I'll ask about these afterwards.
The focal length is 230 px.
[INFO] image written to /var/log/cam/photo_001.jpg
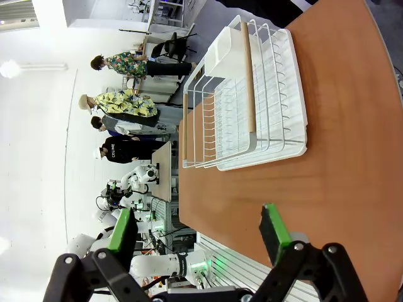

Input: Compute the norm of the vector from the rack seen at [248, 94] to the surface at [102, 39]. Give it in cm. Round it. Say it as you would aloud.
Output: Five hundred nineteen centimetres
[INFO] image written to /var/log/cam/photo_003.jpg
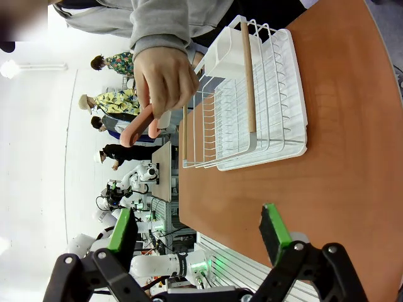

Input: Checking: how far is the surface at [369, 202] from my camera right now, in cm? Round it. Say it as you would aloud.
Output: Twenty-nine centimetres
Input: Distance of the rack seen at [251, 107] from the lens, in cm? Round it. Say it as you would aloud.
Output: Thirty-nine centimetres
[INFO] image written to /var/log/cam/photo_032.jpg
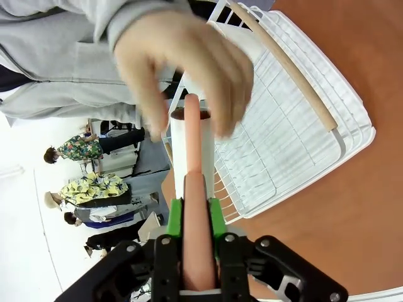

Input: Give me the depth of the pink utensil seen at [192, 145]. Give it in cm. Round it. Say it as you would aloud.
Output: Eighteen centimetres
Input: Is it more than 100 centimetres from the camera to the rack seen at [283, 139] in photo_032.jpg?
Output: No
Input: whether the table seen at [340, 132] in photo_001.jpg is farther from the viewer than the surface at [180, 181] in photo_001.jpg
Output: No
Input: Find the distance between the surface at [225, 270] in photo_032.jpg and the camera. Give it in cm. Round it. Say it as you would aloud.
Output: Nine centimetres
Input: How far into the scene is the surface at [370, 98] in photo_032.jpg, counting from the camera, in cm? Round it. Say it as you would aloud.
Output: Twenty-eight centimetres
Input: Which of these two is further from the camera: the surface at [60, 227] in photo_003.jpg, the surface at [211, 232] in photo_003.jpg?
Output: The surface at [60, 227] in photo_003.jpg
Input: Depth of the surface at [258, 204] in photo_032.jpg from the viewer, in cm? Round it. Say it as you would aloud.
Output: Fifty-six centimetres
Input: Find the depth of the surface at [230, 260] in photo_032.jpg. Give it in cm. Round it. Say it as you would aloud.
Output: Ten centimetres
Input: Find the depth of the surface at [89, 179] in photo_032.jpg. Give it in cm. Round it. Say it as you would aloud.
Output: Two hundred thirty centimetres
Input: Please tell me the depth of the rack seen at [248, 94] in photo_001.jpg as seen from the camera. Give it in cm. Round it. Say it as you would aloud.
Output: Forty centimetres
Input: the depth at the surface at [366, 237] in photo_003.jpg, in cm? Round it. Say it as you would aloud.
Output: Twenty-nine centimetres
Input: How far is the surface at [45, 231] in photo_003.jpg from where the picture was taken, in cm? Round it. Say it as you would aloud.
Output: Four hundred fifteen centimetres
